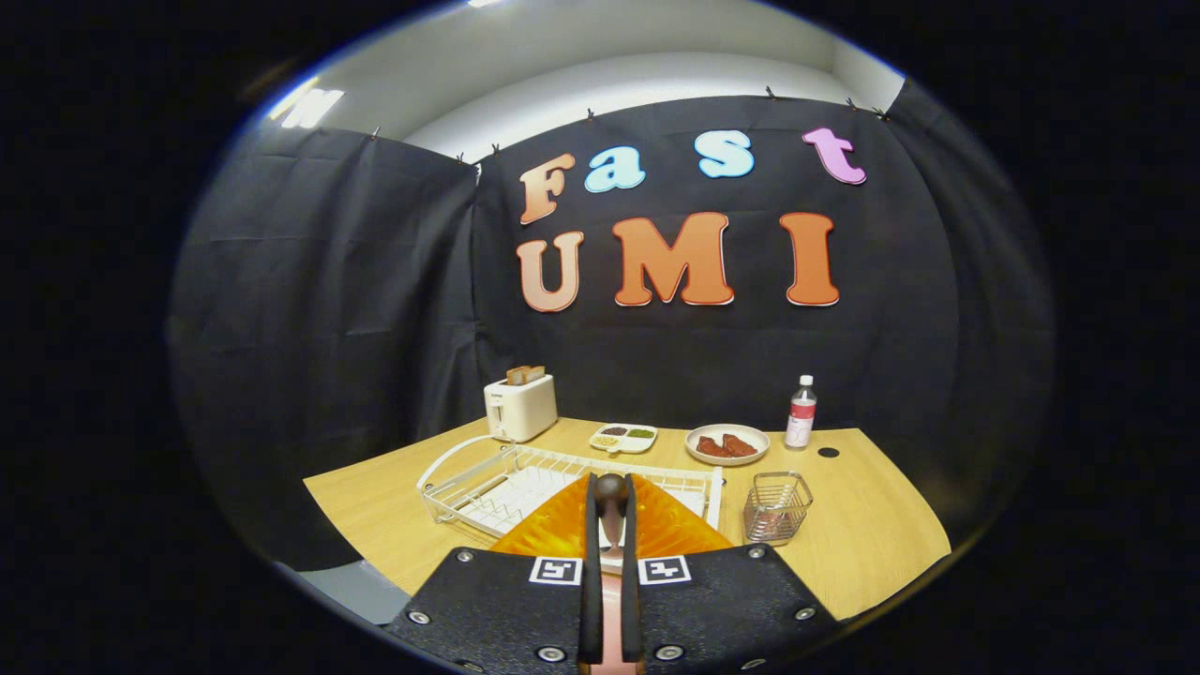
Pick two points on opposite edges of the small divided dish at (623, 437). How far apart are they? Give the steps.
Real size ≈ 15.3 cm
Edge pixels: (589, 438), (655, 438)
Size in the image = 655 - 589 = 66 px
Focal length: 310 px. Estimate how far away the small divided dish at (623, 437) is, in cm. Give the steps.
Depth = focal length × real size / size in the image = 310 × 15.3 / 66 = 71.9 cm
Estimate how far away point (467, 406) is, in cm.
109.6
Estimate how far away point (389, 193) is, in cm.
81.7
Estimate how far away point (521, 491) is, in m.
0.47
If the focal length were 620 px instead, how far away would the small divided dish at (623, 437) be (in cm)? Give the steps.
Depth = focal length × real size / size in the image = 620 × 15.3 / 66 = 143.7 cm
